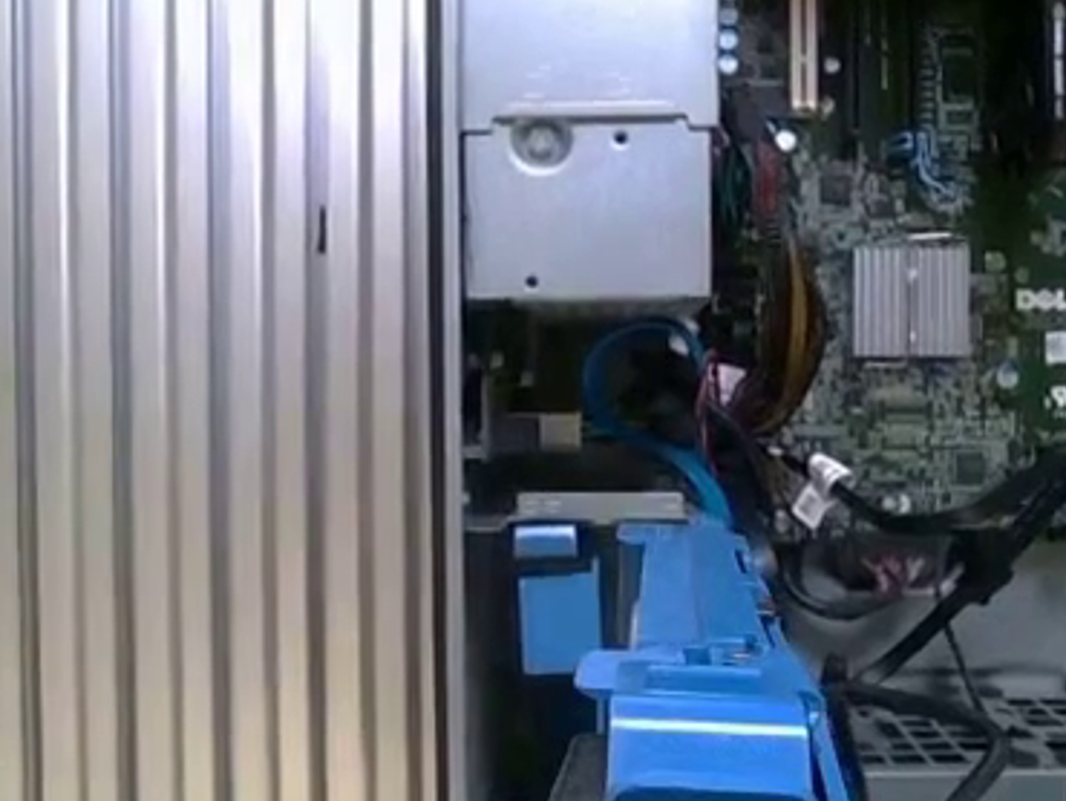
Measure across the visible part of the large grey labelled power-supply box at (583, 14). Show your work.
Actual size ≈ 6.3 cm
Edges: (462, 14), (715, 14)
Size in the image = 715 - 462 = 253 px
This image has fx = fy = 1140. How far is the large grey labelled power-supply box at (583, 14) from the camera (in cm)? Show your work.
Distance from the camera = focal length · actual size / size in the image = 1140 · 6.3 / 253 = 28.4 cm
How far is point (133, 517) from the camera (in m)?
0.46
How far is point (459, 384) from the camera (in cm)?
28.6
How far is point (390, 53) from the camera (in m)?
0.46
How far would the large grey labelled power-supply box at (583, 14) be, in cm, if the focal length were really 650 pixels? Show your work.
Distance from the camera = focal length · actual size / size in the image = 650 · 6.3 / 253 = 16.2 cm
